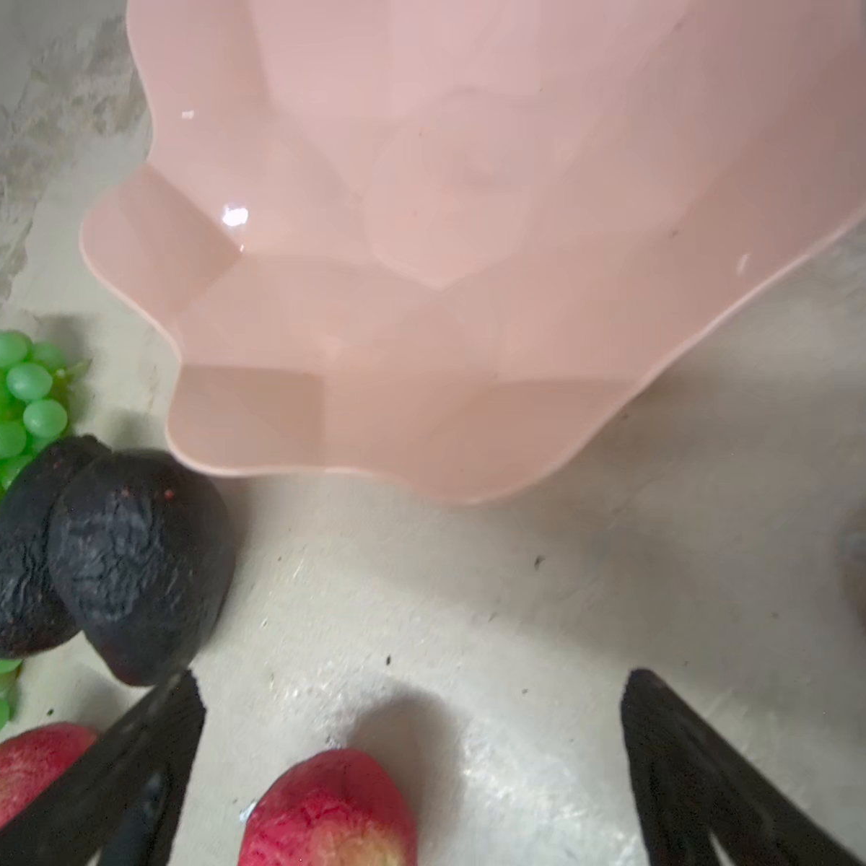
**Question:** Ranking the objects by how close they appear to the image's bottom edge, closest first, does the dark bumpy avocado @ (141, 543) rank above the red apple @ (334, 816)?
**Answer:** No

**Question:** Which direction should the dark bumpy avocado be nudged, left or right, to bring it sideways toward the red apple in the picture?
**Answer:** Right

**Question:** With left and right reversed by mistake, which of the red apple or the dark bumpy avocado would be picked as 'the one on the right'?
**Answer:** The dark bumpy avocado

